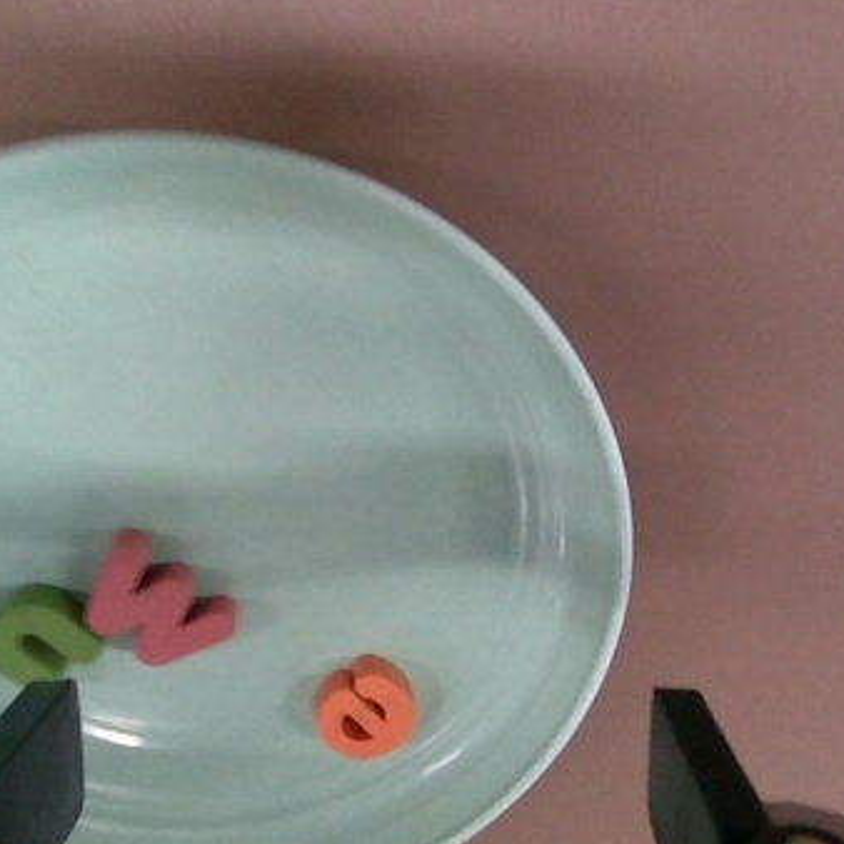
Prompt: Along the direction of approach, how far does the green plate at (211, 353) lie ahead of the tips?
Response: 5.9 centimetres from the fingertips.

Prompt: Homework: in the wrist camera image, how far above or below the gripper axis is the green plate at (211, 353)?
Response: Jog 5.4 centimetres up.

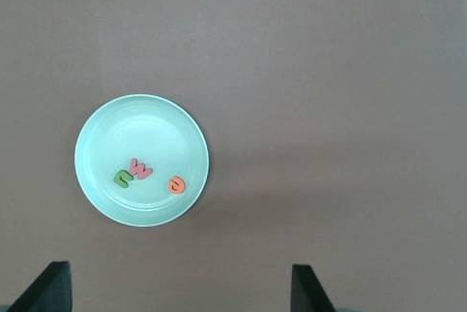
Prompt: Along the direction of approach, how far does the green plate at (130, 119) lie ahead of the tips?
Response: 41.1 centimetres from the fingertips.

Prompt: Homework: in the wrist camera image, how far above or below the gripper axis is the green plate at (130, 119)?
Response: Jog 3.6 centimetres up.

